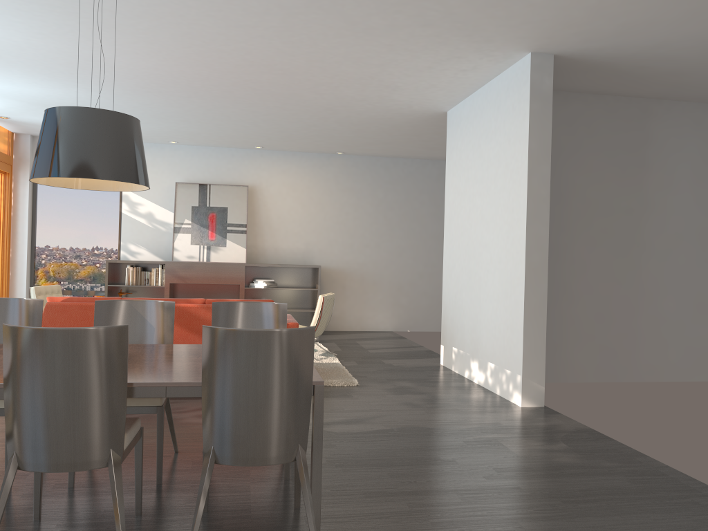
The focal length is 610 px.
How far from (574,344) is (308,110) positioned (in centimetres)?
425

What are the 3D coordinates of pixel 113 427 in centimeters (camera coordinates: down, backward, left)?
(68, -249, 98)

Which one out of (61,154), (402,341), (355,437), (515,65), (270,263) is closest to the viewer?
(61,154)

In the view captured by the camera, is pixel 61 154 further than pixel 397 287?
No

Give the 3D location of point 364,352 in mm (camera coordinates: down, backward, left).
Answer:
(1270, -8451, -138)

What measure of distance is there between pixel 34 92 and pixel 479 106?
5205 millimetres

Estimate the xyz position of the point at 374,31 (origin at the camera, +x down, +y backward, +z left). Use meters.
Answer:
(-1.88, -5.05, -0.17)

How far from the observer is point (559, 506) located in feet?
10.5

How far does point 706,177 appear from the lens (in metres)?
6.94

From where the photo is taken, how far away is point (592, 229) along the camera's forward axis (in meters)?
6.69

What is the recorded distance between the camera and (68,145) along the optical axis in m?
2.87

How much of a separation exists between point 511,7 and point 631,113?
9.75 feet

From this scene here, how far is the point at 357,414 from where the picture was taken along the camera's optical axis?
5.01m

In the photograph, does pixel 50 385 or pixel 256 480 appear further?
pixel 256 480

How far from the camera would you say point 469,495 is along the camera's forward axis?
10.9 feet

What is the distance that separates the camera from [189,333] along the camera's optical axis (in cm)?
581

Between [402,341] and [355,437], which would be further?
[402,341]

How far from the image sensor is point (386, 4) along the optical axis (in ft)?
14.8

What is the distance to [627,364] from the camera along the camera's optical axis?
266 inches

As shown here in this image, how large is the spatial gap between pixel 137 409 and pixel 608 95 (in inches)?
229

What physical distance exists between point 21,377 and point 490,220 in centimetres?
476

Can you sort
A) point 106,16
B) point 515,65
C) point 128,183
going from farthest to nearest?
point 515,65 > point 106,16 > point 128,183

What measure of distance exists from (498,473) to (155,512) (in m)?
1.96
